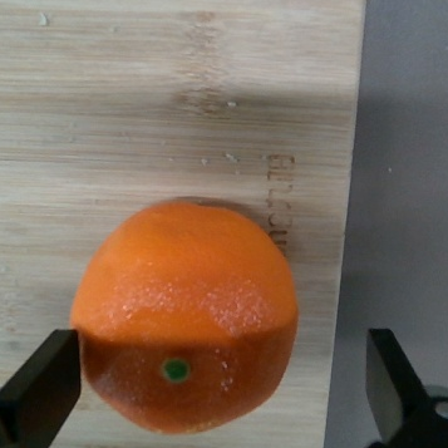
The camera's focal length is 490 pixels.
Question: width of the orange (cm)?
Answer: About 6.7cm.

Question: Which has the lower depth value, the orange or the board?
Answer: It's the orange.

